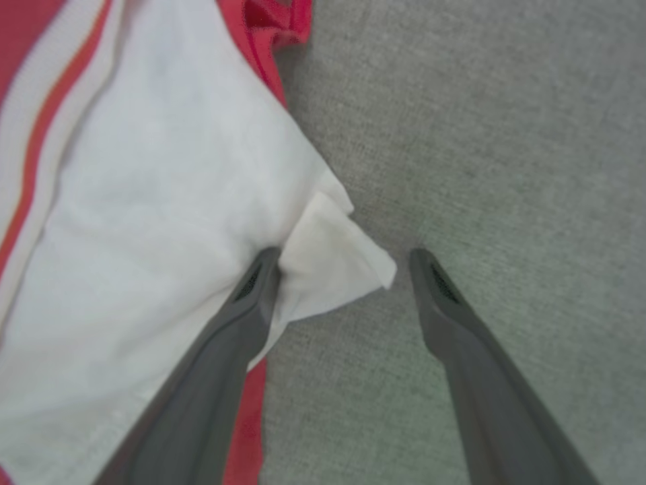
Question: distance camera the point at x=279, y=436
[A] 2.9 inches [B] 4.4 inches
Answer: [B] 4.4 inches

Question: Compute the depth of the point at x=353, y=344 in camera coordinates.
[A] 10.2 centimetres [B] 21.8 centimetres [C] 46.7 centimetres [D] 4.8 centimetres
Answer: [A] 10.2 centimetres

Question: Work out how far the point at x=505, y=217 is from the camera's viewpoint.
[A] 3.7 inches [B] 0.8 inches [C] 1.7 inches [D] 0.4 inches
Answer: [A] 3.7 inches

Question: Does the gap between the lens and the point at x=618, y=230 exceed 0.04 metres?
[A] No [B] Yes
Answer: [B] Yes

